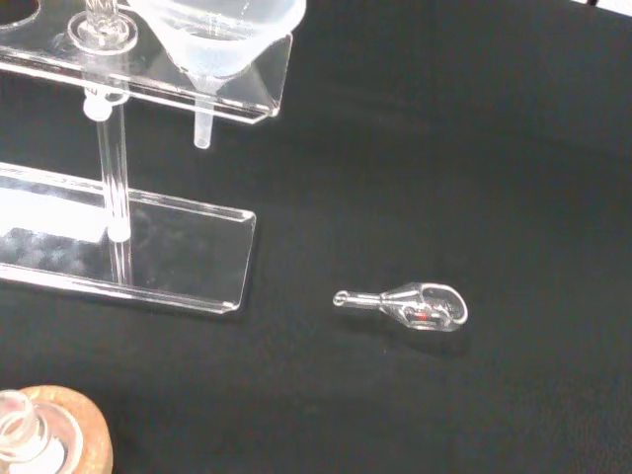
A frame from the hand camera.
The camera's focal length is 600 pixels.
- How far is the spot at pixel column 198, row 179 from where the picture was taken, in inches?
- Approximately 20.6 in
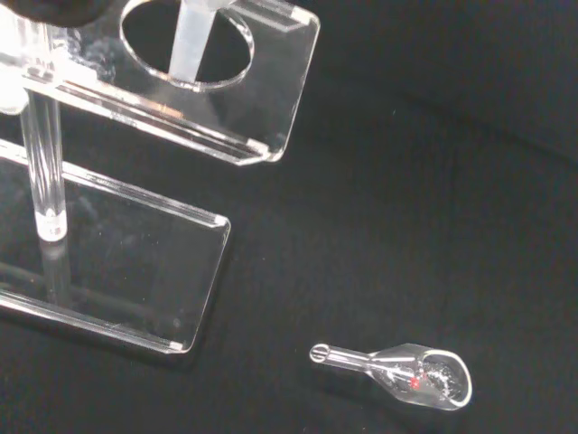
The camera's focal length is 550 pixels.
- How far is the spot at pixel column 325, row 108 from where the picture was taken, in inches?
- Approximately 18.1 in
